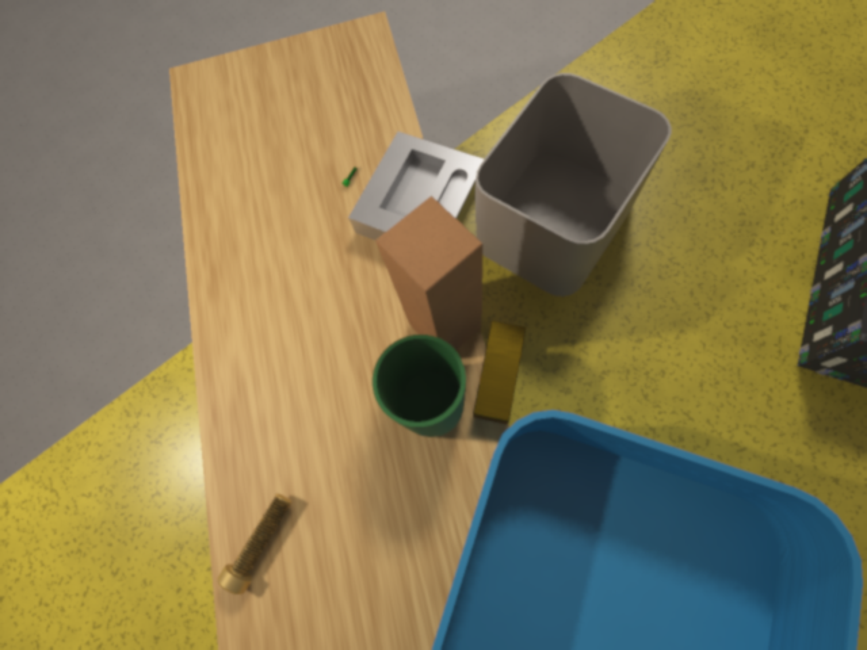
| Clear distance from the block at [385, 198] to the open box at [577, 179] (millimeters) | 19 |
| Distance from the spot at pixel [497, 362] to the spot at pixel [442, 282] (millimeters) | 144 |
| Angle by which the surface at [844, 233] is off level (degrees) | 90 |
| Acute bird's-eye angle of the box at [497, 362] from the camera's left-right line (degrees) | 77 |
